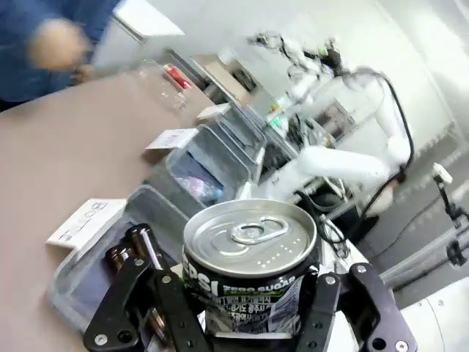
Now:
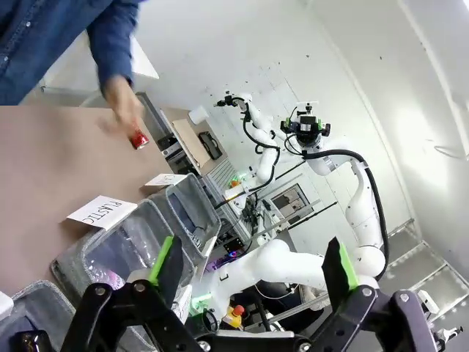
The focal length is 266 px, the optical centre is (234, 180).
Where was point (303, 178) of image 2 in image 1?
[340, 96]
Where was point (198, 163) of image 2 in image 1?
[237, 97]
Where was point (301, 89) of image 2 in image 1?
[319, 10]
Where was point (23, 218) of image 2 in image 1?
[114, 157]
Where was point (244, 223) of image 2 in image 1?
[290, 142]
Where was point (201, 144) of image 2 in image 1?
[235, 80]
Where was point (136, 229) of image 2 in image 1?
[199, 150]
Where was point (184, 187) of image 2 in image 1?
[229, 116]
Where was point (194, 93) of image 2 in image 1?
[217, 36]
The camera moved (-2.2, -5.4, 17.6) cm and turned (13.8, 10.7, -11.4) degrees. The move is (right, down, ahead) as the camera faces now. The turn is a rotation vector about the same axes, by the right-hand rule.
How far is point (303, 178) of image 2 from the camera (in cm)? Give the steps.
Same point in image 1: (340, 96)
Lens distortion: too large to triangulate
Estimated depth ≈ 318.2 cm
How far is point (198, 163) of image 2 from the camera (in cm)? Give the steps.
Same point in image 1: (237, 97)
Lens distortion: small
Corrected for the turn = (237, 97) rotated by (-13.8, -10.7, 11.4) degrees = (198, 160)
Parallax in y = 160 − 163 = -3 px, too small to triangulate
Estimated depth ≈ 194.8 cm
